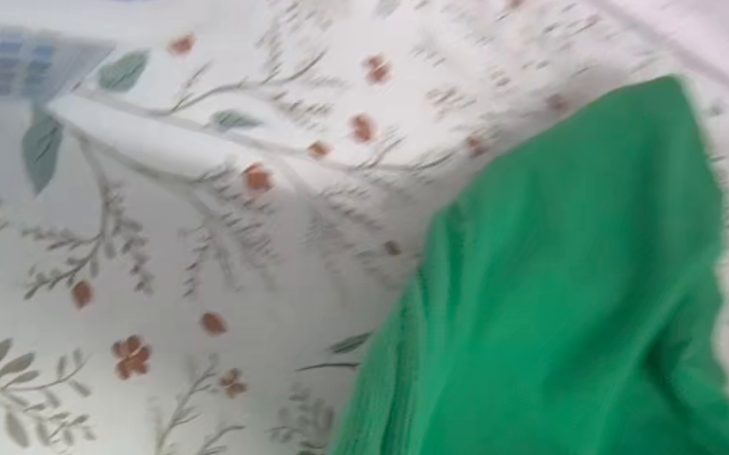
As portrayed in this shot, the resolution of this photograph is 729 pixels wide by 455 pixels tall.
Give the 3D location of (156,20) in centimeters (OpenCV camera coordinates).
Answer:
(-6.2, -5.6, 19.5)

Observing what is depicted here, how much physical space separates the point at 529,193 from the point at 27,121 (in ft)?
0.780

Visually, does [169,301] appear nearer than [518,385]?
Yes

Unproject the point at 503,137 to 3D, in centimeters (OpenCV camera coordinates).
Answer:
(8.3, -4.9, 41.8)

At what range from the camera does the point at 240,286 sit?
0.944 ft

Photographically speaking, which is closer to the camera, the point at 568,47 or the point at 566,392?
the point at 566,392

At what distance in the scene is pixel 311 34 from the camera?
14.29 inches

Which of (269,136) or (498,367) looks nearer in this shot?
(498,367)

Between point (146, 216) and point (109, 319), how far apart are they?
0.155ft

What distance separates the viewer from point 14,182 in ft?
0.827

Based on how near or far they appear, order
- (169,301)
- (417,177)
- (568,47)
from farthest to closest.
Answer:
(568,47), (417,177), (169,301)

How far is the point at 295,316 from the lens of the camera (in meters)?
0.298

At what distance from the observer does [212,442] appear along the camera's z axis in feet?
0.837

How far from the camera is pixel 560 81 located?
18.39 inches

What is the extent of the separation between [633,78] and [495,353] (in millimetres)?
301

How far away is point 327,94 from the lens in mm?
355

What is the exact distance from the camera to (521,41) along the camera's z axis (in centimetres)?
45.9

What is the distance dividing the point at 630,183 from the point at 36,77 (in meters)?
0.299

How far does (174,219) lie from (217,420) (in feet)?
0.281

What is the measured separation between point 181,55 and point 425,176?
143mm

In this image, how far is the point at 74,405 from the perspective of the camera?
0.232 m

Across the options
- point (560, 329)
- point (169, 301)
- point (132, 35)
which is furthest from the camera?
point (560, 329)

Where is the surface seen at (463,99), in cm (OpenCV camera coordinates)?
(5.7, -6.9, 41.1)
